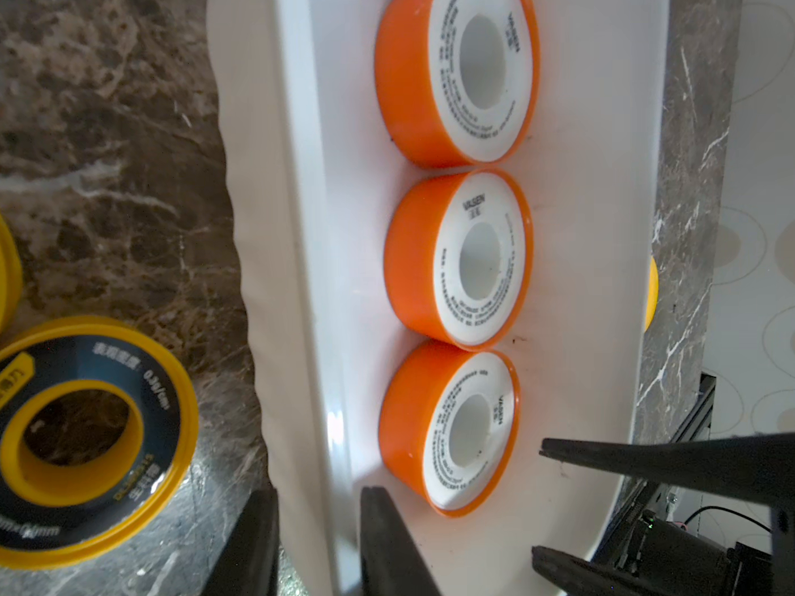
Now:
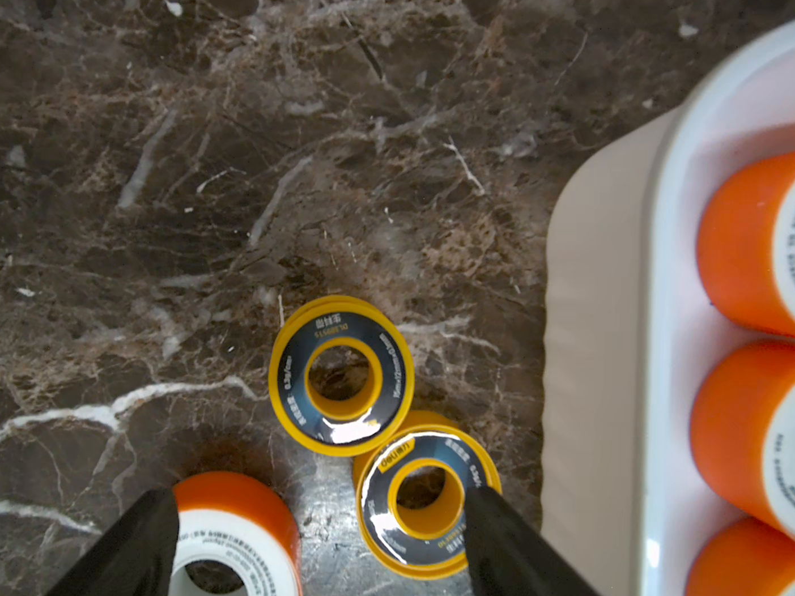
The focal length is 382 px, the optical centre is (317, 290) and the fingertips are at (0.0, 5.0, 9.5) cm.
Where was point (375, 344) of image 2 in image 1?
out of view
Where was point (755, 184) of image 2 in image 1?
out of view
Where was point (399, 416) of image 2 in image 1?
out of view
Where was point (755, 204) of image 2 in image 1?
[412, 13]
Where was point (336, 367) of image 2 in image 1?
out of view
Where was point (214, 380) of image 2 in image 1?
out of view
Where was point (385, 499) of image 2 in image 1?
out of view
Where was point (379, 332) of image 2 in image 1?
out of view
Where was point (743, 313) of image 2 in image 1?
[414, 145]
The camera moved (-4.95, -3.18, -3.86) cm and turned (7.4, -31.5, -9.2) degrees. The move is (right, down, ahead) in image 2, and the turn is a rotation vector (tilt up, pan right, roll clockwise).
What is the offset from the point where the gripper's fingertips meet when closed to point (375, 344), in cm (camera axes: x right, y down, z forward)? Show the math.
Same point in image 1: out of view, so can't triangulate
Depth by eye ≈ 14.2 cm
Right of the camera = (x - centre x) × depth / focal length = (375 - 317) × 14.2 / 382 = 2.2 cm
Down from the camera = (y - centre y) × depth / focal length = (344 - 290) × 14.2 / 382 = 2.0 cm
Offset = (right, down, depth) - fingertips = (2.2, 2.0, 14.2) - (0.0, 5.0, 9.5) = (2.2, -3.0, 4.7) cm
Between the fingers? no
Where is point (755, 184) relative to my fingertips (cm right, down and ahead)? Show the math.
Same point in image 1: out of view, so can't triangulate
Depth by eye ≈ 14.0 cm
Right of the camera ≈ 16.1 cm
Down from the camera ≈ -3.7 cm
Offset = (right, down, depth) - fingertips = (16.1, -3.7, 14.0) - (0.0, 5.0, 9.5) = (16.1, -8.7, 4.5) cm
Between the fingers? no
